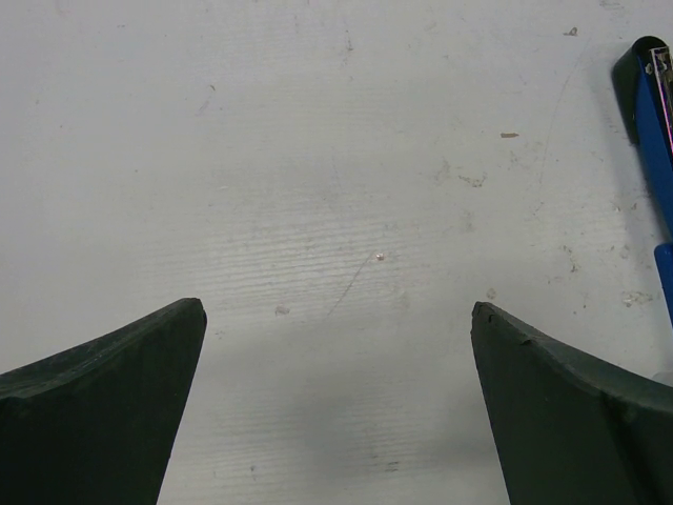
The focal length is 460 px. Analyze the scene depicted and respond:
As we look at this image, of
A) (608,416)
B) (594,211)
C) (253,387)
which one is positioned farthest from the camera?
(594,211)

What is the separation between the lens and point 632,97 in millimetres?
302

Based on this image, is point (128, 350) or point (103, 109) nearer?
point (128, 350)

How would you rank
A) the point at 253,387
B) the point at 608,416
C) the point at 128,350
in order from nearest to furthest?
the point at 608,416
the point at 128,350
the point at 253,387

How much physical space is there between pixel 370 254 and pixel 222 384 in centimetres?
12.5

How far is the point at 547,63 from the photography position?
31.7cm

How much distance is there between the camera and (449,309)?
29.5 centimetres

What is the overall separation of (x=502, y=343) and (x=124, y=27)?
31.9 cm

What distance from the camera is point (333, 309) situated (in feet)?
0.961

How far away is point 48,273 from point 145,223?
67mm

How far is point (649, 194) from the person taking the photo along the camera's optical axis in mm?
309

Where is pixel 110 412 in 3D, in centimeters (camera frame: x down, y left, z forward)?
(3.3, 4.6, 9.4)

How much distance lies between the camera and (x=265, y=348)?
28.9 cm

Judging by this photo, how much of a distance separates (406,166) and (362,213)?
0.044 m

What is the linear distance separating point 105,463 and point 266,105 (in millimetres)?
256

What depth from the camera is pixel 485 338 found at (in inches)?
5.19

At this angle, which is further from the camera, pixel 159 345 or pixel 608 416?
pixel 159 345

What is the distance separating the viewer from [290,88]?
30.9 cm

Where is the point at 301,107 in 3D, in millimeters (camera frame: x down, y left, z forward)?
(-97, 23, 307)

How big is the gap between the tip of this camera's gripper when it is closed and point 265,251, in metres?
0.154

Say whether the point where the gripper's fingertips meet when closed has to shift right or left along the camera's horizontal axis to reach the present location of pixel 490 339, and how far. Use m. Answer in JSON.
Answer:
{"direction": "right", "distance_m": 0.044}

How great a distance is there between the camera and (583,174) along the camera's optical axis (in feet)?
1.014

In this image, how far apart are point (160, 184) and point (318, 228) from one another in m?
0.106

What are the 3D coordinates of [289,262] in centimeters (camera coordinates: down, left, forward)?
(0.7, 3.0, 29.5)

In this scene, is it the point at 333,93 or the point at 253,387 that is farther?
the point at 333,93

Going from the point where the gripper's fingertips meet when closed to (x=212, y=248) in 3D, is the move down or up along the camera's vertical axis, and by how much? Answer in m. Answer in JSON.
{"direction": "up", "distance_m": 0.021}

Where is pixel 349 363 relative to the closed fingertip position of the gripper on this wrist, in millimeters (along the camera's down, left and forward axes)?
(52, -9, 140)
